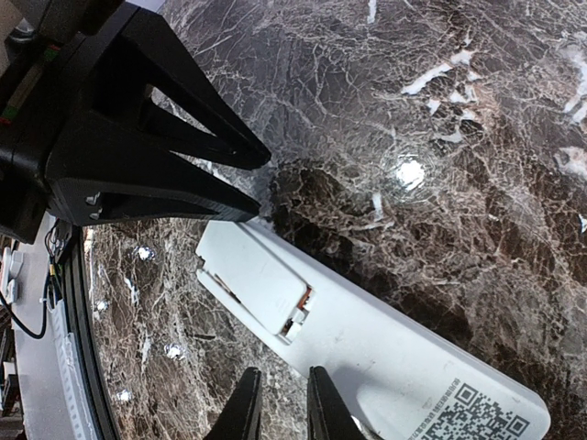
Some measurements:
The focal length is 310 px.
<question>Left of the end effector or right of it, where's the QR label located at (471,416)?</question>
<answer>Right</answer>
